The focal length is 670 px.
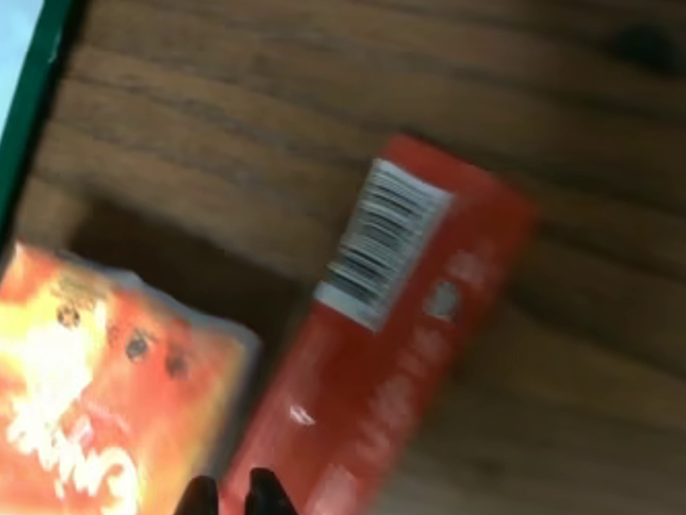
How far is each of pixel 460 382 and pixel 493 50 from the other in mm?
71

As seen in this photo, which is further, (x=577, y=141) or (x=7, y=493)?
(x=577, y=141)

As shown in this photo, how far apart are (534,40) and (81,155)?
0.337 ft

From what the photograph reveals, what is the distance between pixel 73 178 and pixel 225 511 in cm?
8.3

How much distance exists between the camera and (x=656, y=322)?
0.15m

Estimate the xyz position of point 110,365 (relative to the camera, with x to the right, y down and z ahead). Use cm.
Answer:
(-4.3, 2.0, 11.8)

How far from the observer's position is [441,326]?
0.14m

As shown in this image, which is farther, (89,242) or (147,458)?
(89,242)

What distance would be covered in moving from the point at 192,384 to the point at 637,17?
118 millimetres

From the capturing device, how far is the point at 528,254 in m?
0.15

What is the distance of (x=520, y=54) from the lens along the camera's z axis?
15.2 centimetres

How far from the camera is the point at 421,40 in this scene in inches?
5.99

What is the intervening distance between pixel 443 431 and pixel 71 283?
8.2 centimetres

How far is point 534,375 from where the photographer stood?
14.6 cm

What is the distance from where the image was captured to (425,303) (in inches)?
5.46

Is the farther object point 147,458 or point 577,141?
point 577,141

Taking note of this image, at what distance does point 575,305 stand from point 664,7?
0.209 feet

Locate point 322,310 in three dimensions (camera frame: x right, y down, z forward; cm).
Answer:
(-0.5, 1.1, 13.7)

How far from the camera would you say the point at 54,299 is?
120 millimetres

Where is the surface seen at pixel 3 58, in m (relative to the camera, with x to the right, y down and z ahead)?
(-0.076, -0.045, 0.140)

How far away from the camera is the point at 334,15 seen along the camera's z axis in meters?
0.15
